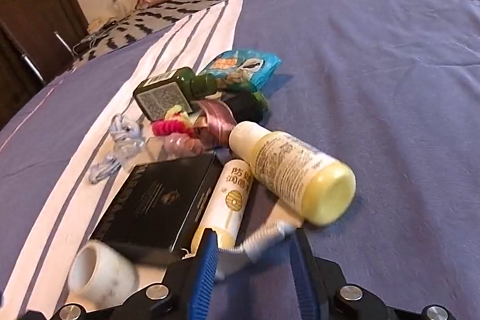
To drag a cursor across this photo from the yellow bottle at (308, 179) to the green bottle at (179, 87), which way would you move the mouse, left or right?
Left.
If this photo were converted to a disparity image with closer points shown lighter, which would be darker, the green bottle at (179, 87) or the yellow bottle at (308, 179)?
The green bottle.
If you spun the picture half a turn, which of the green bottle at (179, 87) or the yellow bottle at (308, 179) would sit higher in the frame?
The yellow bottle.
If this image were mirrored top-to-bottom, would the yellow bottle at (308, 179) then be to the left or right of the green bottle at (179, 87)?
Right.
